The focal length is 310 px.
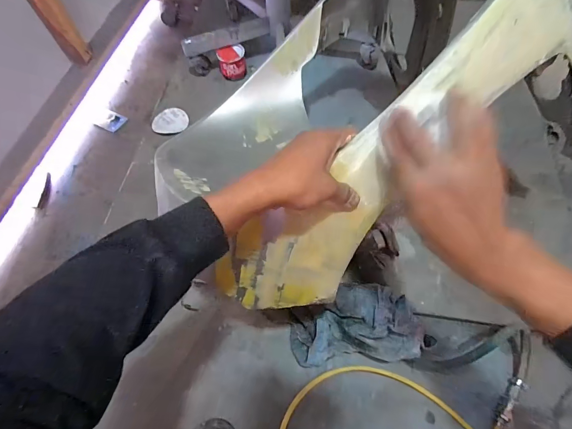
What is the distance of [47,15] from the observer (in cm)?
72.3

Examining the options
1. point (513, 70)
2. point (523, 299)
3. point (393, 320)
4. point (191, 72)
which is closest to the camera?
point (523, 299)

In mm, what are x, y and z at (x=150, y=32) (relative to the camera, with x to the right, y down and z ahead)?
(-473, -637, 1084)

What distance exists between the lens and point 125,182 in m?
0.72

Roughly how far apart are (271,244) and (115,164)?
0.61 meters

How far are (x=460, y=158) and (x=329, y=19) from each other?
475mm

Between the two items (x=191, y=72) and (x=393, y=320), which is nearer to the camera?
(x=393, y=320)

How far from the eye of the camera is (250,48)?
0.97 metres

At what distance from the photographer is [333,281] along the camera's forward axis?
39.6cm

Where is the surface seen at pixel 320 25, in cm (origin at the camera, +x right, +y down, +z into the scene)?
(6.3, -34.8, 57.3)

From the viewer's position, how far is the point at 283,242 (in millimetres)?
358

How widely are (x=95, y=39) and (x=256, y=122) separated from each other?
61.3 cm

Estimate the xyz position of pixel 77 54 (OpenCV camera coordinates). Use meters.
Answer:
(-0.538, -0.412, 0.799)

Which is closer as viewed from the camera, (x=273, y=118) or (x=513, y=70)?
(x=513, y=70)

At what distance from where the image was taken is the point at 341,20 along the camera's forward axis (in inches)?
23.98

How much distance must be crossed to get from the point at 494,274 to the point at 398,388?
384 mm

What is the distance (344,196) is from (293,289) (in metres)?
0.14

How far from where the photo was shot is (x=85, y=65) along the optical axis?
0.82 m

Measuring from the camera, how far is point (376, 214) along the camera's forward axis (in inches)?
14.47

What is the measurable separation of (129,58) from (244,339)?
37.88 inches

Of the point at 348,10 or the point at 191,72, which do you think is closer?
the point at 348,10

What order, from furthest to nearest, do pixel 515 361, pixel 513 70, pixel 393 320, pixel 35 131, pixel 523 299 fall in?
pixel 35 131 → pixel 515 361 → pixel 393 320 → pixel 513 70 → pixel 523 299

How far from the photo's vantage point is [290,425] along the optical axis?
0.50m
